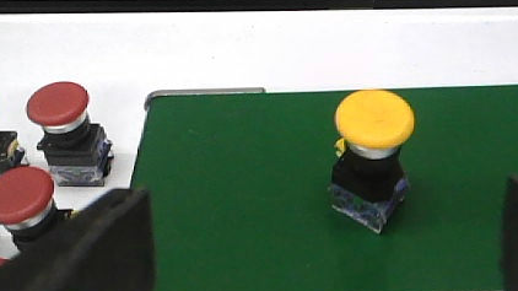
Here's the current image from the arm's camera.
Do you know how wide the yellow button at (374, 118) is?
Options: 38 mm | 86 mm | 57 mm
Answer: 38 mm
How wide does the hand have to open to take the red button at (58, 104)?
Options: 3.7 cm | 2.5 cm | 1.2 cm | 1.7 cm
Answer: 3.7 cm
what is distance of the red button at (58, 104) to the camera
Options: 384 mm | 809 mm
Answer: 384 mm
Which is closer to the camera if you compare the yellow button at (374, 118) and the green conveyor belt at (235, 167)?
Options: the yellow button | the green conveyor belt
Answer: the yellow button
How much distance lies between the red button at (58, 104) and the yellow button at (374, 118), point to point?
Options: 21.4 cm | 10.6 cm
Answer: 21.4 cm
